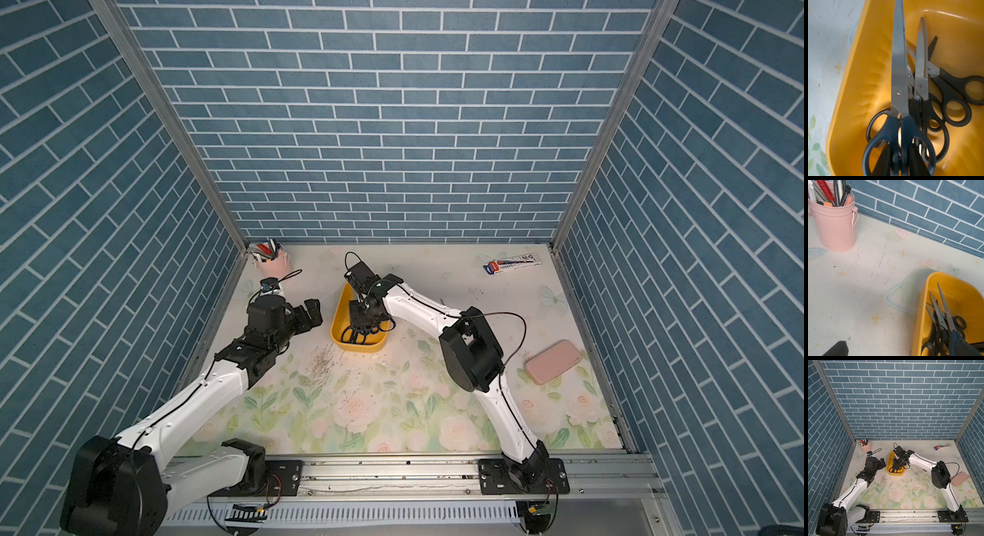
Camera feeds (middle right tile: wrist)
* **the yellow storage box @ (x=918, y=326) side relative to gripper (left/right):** right
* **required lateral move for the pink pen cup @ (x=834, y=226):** left
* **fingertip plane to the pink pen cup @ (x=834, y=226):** 220 millimeters
